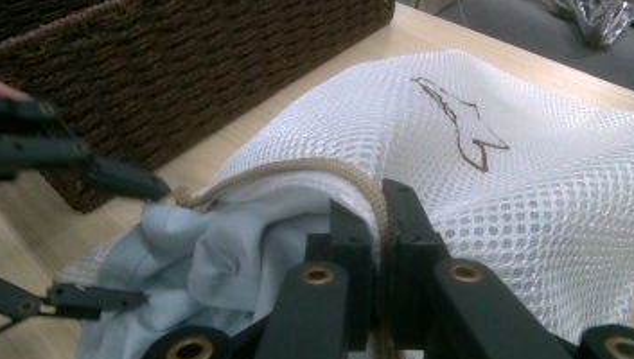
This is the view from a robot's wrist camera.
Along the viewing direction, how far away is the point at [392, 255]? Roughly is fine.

about 82 millimeters

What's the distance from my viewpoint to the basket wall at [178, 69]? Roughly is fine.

about 269 millimeters

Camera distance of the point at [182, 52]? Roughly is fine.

about 265 millimeters

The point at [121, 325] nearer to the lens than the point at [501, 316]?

no

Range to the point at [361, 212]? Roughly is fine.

about 91 millimeters

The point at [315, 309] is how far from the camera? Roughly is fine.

about 61 millimeters

